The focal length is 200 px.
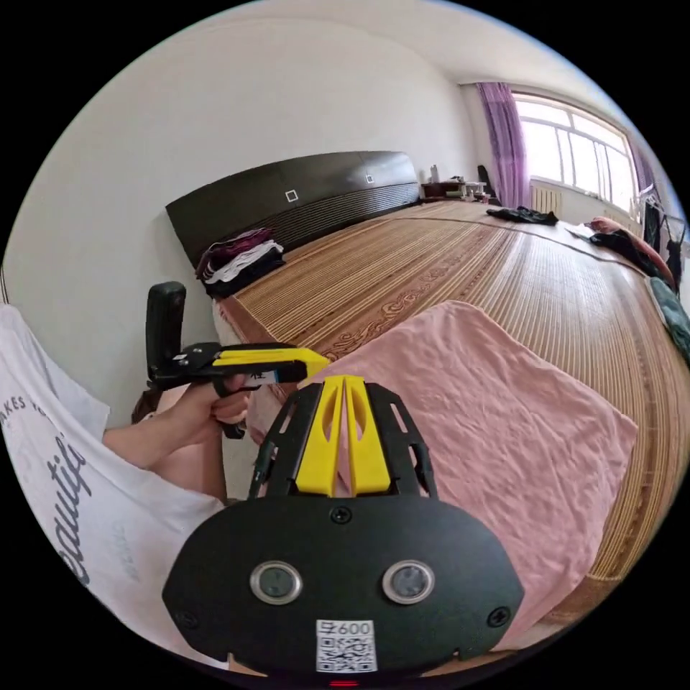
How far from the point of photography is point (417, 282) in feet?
1.839

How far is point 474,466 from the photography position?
0.640ft

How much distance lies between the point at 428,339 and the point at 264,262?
3.245 ft

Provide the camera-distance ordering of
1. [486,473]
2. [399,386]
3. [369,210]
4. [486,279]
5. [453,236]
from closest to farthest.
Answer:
[486,473] → [399,386] → [486,279] → [453,236] → [369,210]

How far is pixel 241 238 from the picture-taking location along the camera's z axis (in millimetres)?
913

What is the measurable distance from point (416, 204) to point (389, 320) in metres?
2.679

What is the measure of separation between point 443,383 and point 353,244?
0.950 m

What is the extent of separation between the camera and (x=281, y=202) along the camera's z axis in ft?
4.383

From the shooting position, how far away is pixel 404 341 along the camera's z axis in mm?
369

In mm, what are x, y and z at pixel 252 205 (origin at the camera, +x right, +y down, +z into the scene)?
(-678, -1129, 1228)

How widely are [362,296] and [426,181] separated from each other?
3068 mm

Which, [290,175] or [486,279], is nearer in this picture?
[486,279]

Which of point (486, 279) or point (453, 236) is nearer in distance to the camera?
point (486, 279)

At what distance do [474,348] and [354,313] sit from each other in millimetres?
305

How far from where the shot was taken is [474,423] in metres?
0.234

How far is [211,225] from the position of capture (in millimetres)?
1120

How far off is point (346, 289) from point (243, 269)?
2.080 ft

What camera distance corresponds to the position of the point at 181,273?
3.867ft

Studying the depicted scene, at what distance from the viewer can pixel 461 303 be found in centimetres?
38.3

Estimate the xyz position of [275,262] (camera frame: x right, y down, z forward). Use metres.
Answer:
(-0.378, -0.524, 1.075)

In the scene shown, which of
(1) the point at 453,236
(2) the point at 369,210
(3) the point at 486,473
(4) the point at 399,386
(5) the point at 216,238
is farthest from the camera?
(2) the point at 369,210

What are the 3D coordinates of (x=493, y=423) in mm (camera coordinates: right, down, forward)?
(210, 97, 223)

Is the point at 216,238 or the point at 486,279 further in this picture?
the point at 216,238
